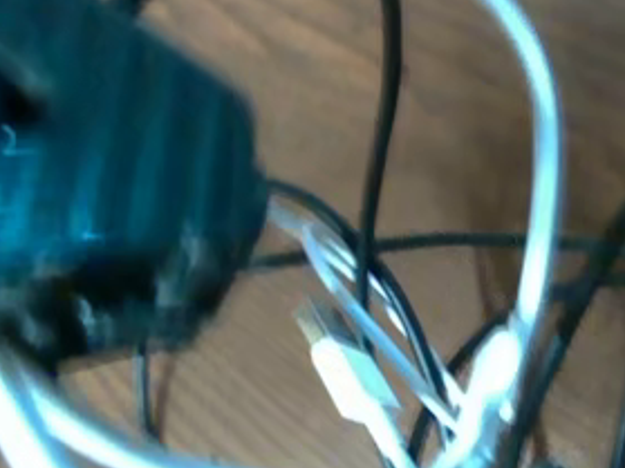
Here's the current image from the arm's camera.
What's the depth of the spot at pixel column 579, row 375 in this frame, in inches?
8.5
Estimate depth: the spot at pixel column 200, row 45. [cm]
36.6
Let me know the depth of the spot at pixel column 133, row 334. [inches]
2.4
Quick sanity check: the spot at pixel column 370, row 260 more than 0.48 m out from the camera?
no
